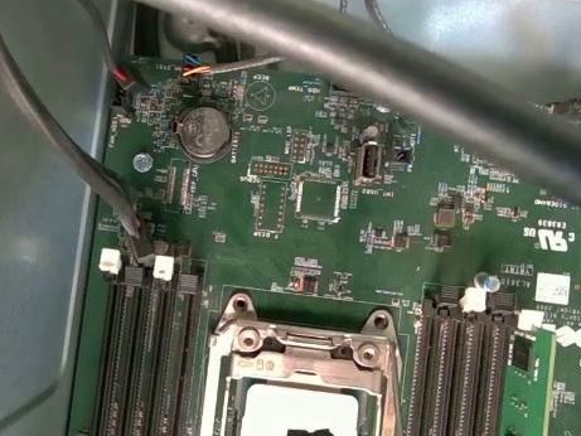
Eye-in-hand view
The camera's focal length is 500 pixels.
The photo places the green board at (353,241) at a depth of 200mm.
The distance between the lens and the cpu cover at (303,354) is 190mm.
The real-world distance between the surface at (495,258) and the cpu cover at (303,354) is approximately 85mm.
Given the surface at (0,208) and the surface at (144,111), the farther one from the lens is the surface at (144,111).
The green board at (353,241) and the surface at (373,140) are 40mm apart.
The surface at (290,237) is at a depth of 199mm.
